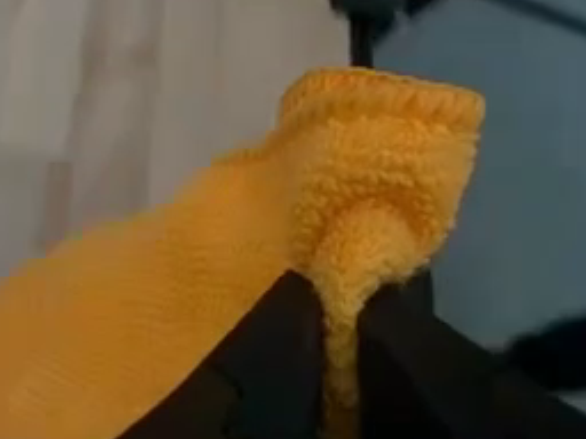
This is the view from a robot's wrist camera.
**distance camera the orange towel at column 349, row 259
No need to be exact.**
0.10 m.

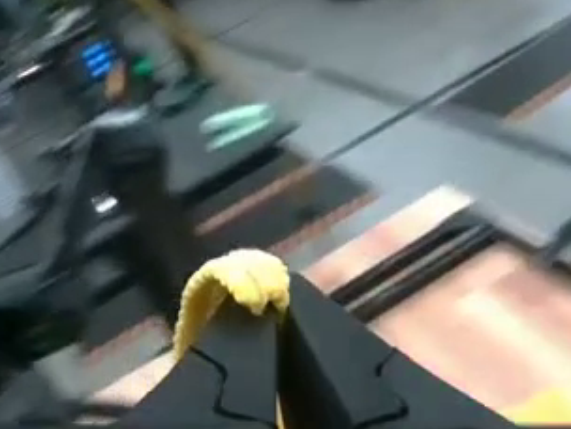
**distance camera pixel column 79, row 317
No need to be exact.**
0.42 m.

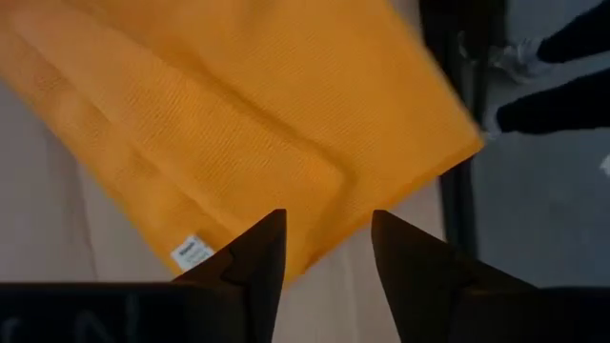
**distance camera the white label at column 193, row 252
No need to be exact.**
0.17 m.

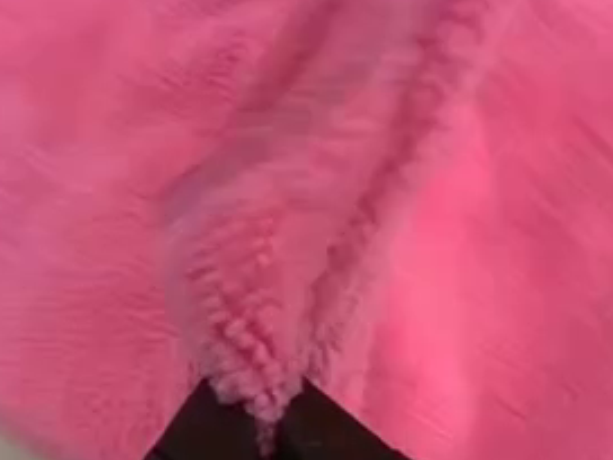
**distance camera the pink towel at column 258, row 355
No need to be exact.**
0.10 m.

